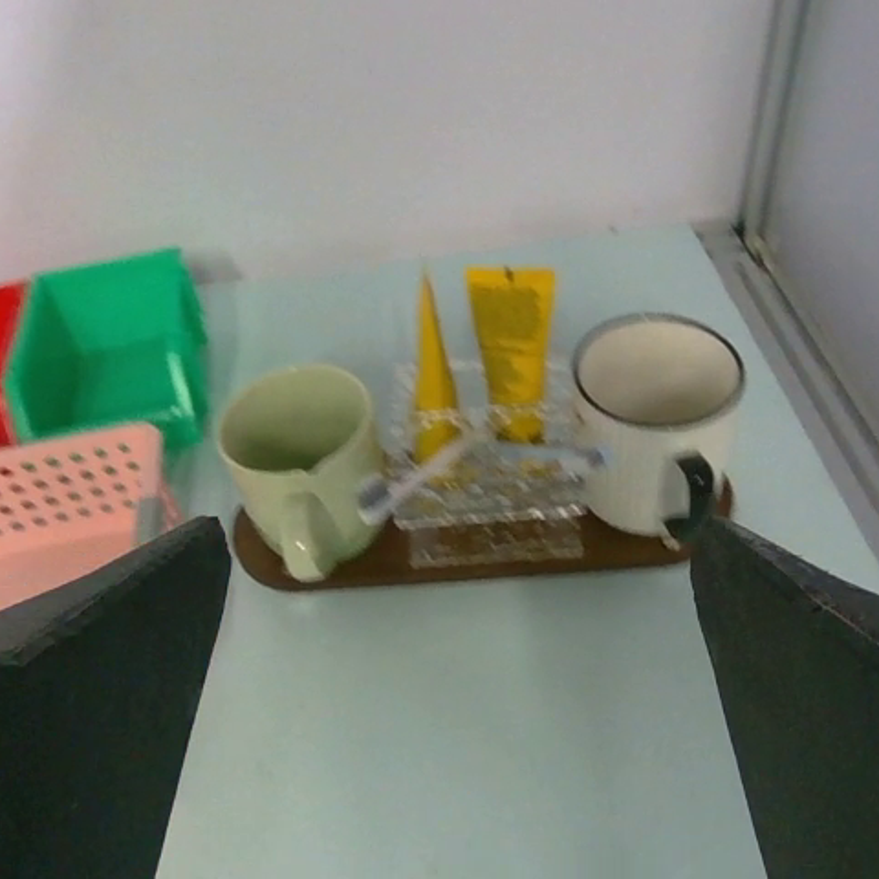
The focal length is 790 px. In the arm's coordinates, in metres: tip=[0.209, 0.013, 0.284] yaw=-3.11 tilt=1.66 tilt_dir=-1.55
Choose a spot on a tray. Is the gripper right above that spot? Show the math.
Tray: at (445, 566)
Spot straight below the gripper: below the picture
Offset right in the picture ≈ -0.041 m
Offset up in the picture ≈ 0.176 m
Picture right, in the arm's axes = (cos(yaw), sin(yaw)) = (cos(-3.11), sin(-3.11)) = (-1.000, -0.032)
Picture up, in the arm's axes = (-sin(yaw), cos(yaw)) = (0.032, -1.000)
Move = offset right × picture right + offset up × picture up = -0.041 × (-1.000, -0.032) + 0.176 × (0.032, -1.000) = (0.047, -0.175) m
Goal = tip + move = (0.209, 0.013) + (0.047, -0.175) = (0.256, -0.162) m
Distance to move = √(0.047² + (-0.175)²) = 0.181 m
Lined up (within 0.02 m)? 0.181 ≥ 0.02, so no
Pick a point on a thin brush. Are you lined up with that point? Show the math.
Thin brush: at (423, 471)
Spot straight below the gripper: below the picture
Offset right in the picture ≈ -0.040 m
Offset up in the picture ≈ 0.171 m
Picture right, in the arm's axes = (cos(yaw), sin(yaw)) = (cos(-3.11), sin(-3.11)) = (-1.000, -0.032)
Picture up, in the arm's axes = (-sin(yaw), cos(yaw)) = (0.032, -1.000)
Move = offset right × picture right + offset up × picture up = -0.040 × (-1.000, -0.032) + 0.171 × (0.032, -1.000) = (0.045, -0.170) m
Goal = tip + move = (0.209, 0.013) + (0.045, -0.170) = (0.254, -0.157) m
Distance to move = √(0.045² + (-0.170)²) = 0.176 m
Lined up (within 0.02 m)? 0.176 ≥ 0.02, so no
